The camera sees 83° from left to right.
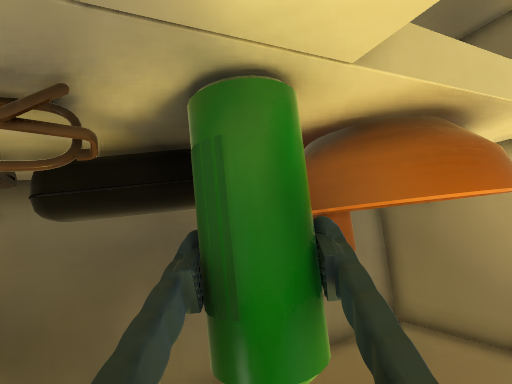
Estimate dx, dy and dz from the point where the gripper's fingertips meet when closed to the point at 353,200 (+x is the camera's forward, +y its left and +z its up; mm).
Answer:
(33, -67, 28)

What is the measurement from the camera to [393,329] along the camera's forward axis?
9.0 cm

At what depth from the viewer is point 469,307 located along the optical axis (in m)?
0.44

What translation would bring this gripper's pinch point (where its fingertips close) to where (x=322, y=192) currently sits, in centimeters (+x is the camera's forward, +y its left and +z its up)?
(5.1, -4.9, 3.4)

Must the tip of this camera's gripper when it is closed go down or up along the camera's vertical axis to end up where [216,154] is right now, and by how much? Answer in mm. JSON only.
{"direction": "up", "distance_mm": 52}

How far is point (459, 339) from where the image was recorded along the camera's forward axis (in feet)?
1.46

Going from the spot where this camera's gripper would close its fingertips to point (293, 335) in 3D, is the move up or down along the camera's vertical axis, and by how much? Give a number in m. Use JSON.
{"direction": "down", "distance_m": 0.027}

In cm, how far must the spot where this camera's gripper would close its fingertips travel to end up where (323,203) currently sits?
7.3

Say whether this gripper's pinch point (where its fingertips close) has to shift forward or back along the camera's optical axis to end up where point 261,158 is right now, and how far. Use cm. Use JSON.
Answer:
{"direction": "back", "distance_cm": 4.3}

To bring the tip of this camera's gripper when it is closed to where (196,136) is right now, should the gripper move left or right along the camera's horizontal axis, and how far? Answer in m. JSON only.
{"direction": "left", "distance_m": 0.033}

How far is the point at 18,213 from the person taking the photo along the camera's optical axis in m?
0.31

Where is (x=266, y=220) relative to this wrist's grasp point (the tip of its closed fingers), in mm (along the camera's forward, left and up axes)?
(-46, -1, 22)

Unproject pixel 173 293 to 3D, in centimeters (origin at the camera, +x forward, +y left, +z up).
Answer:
(12.6, 3.6, -4.4)

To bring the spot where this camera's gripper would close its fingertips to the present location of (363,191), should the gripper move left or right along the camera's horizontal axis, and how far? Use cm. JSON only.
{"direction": "right", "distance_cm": 7.3}

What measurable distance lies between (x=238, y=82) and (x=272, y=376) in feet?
0.42

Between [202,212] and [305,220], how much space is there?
50mm

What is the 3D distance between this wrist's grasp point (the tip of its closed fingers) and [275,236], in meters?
0.05

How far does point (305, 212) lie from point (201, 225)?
0.05 metres

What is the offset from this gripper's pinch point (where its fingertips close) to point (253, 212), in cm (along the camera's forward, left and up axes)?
(-4.6, 0.4, 2.5)

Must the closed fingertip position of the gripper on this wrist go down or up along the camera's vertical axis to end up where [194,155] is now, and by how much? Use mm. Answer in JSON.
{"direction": "up", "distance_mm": 53}
